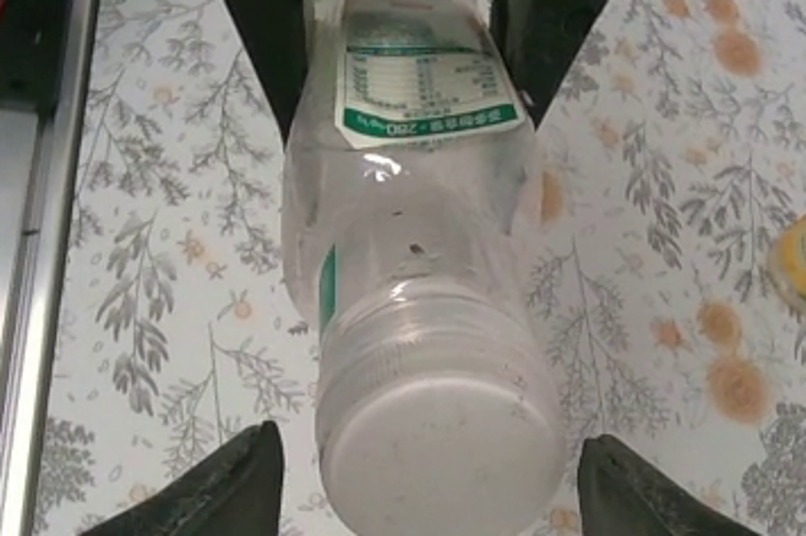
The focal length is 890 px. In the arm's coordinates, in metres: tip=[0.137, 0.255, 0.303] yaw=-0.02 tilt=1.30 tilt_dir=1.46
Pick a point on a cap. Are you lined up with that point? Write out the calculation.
Cap: pixel (435, 460)
Spot straight below the gripper: (428, 452)
Error right in the picture ≈ -0.001 m
Error up in the picture ≈ -0.004 m
Picture right, in the arm's axes = (cos(yaw), sin(yaw)) = (cos(-0.02), sin(-0.02)) = (1.000, -0.020)
Picture up, in the arm's axes = (-sin(yaw), cos(yaw)) = (0.020, 1.000)
Move = error right × picture right + error up × picture up = -0.001 × (1.000, -0.020) + (-0.004) × (0.020, 1.000) = (-0.001, -0.004) m
New position = tip + move = (0.137, 0.255) + (-0.001, -0.004) = (0.136, 0.251) m
Length of the move = √((-0.001)² + (-0.004)²) = 0.004 m
Lined up (within 0.02 m)? 0.004 < 0.02, so yes
